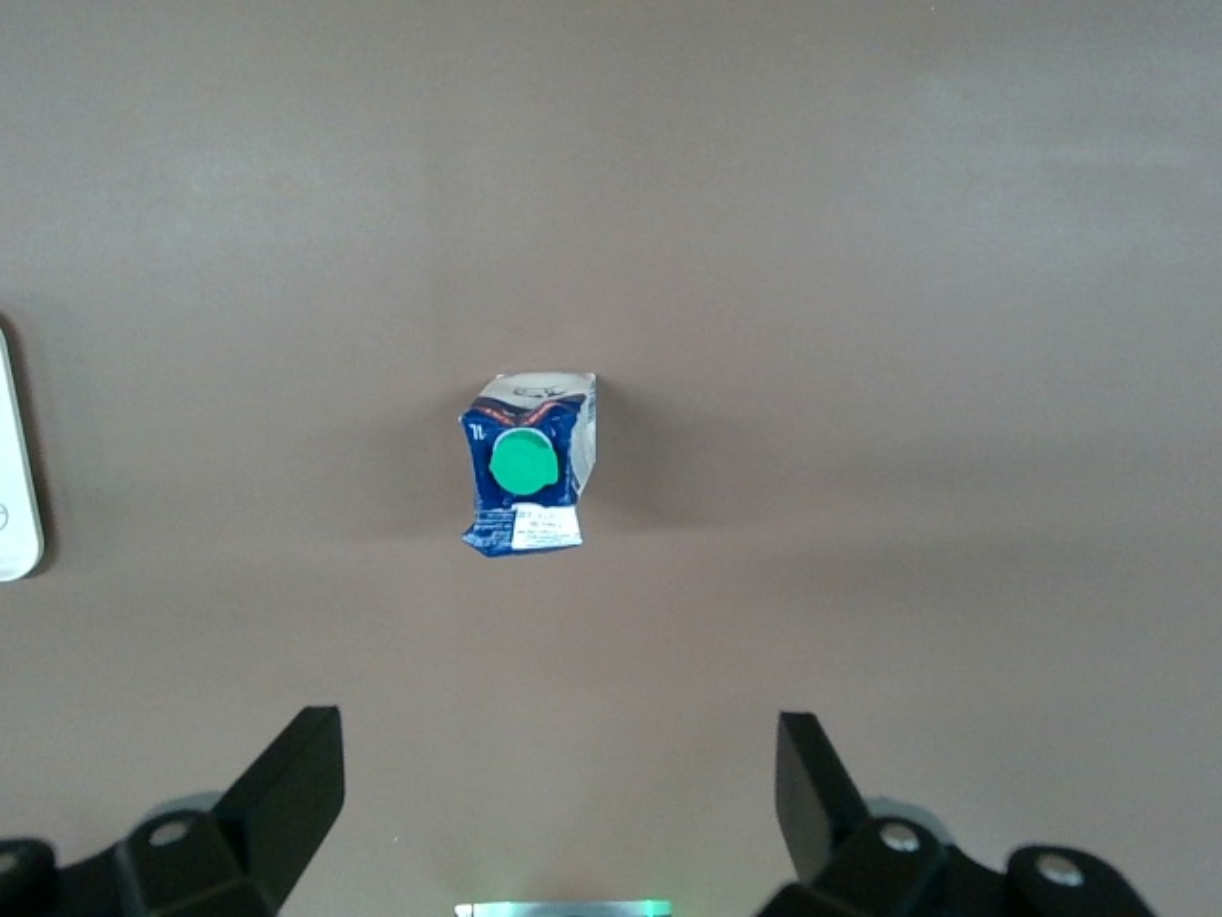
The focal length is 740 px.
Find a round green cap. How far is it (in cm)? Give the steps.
Location: (524, 457)
Opposite edges: (493, 475), (551, 446)
Size in the image = √((551 − 493)² + (475 − 446)²) = 65 px
True size ≈ 3.4 cm
Depth = focal length × true size / size in the image = 740 × 3.4 / 65 = 38.7 cm
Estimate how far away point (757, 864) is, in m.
0.655
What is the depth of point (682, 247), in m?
0.537
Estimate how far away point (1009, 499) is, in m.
0.580
